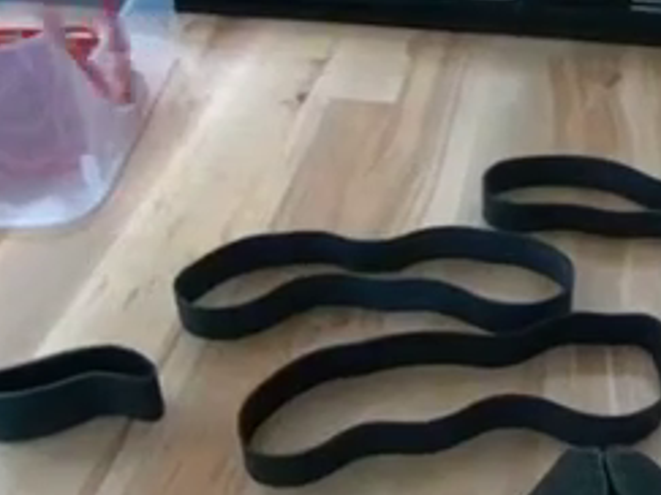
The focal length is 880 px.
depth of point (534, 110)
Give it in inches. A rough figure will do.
18 in

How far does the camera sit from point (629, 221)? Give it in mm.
349 mm

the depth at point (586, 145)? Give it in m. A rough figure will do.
0.42 m

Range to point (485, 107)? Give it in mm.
451 mm

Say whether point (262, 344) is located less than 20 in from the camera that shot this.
yes

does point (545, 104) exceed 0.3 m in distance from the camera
yes

